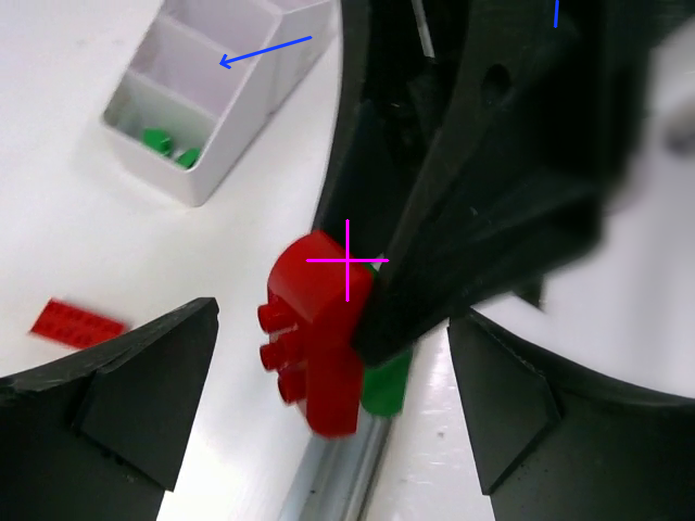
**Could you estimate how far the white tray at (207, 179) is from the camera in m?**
around 0.405 meters

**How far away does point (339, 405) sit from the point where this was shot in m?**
around 0.136 meters

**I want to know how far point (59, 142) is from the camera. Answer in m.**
around 0.416 meters

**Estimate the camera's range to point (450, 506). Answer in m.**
around 0.377 meters

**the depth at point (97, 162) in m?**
around 0.418 meters

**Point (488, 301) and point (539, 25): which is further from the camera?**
point (488, 301)

